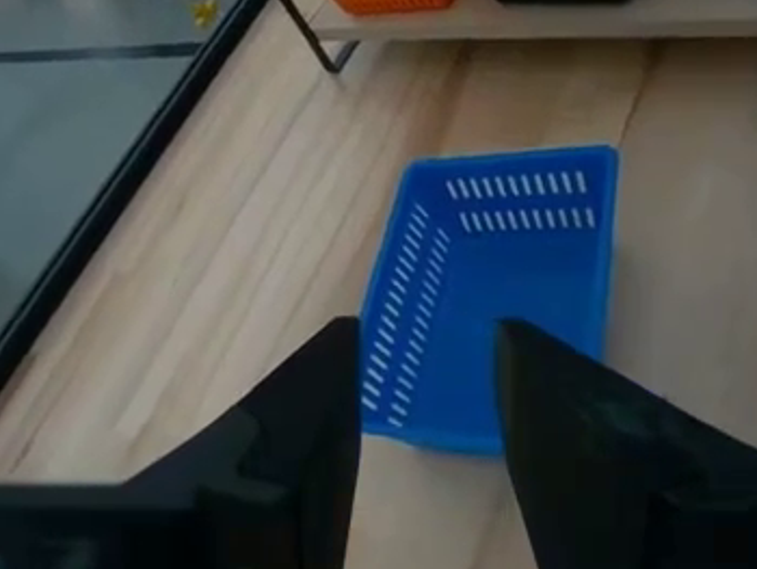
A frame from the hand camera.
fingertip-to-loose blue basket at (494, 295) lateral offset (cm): right by 5.5
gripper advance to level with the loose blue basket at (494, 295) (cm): 25.1
